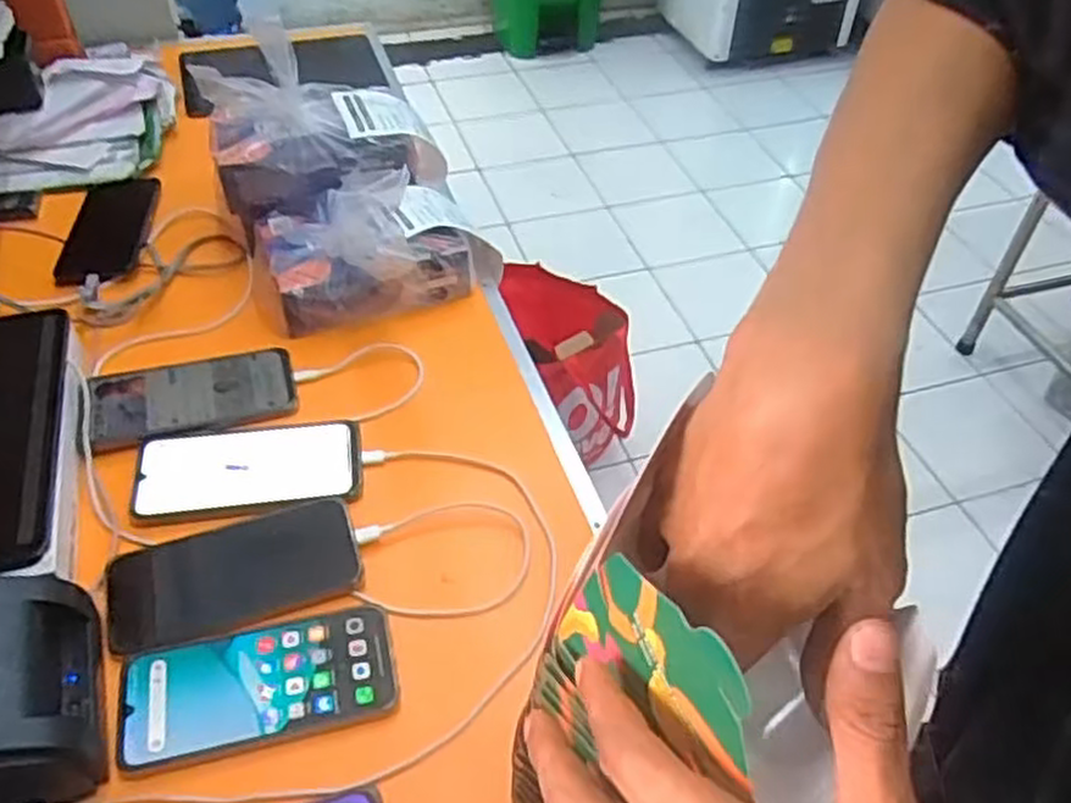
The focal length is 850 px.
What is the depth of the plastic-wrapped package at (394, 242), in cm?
79.6
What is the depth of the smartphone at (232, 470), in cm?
66.4
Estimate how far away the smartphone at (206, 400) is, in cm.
71.2
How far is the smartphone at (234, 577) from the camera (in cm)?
60.2
